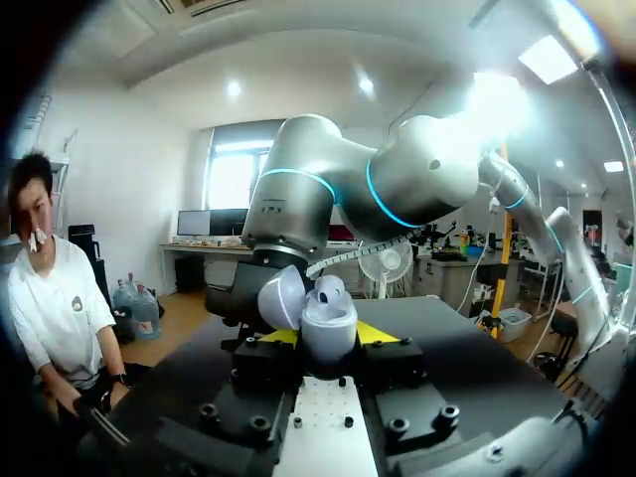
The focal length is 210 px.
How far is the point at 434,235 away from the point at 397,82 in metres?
1.772

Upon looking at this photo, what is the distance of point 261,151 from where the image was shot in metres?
2.817

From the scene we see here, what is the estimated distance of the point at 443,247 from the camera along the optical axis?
7.026ft

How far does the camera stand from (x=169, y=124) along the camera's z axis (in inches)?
75.40

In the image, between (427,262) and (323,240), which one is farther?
(427,262)

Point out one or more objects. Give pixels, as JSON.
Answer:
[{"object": "earbud case", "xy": [327, 323]}]

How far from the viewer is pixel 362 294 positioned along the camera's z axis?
2732mm

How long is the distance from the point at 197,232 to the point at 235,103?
70.43 inches

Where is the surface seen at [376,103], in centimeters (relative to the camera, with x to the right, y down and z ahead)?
(63.7, -182.1, 224.2)

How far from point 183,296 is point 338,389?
288.7 centimetres

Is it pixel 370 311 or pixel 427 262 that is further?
pixel 427 262

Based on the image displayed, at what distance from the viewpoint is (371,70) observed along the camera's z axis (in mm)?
1615

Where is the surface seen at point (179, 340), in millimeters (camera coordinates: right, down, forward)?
(-1276, 838, 1324)

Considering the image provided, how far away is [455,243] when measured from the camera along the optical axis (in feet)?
8.130

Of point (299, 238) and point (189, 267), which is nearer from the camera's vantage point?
point (299, 238)

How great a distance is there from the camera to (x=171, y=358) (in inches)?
10.17

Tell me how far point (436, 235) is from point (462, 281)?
1.713 feet

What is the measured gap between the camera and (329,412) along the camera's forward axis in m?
0.200
